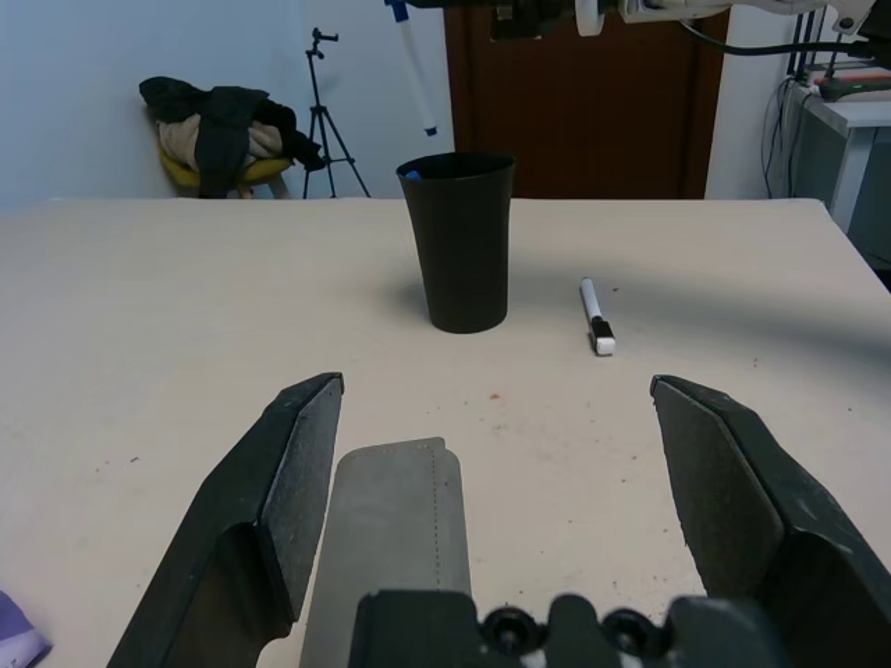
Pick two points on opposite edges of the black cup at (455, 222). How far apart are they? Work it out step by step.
Physical size: about 13.1 cm
Opposite edges: (455, 153), (455, 331)
Size in pixels = 331 - 153 = 178 px
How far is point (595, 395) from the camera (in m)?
0.317
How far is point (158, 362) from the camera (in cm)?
40.4
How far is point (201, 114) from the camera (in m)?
1.471
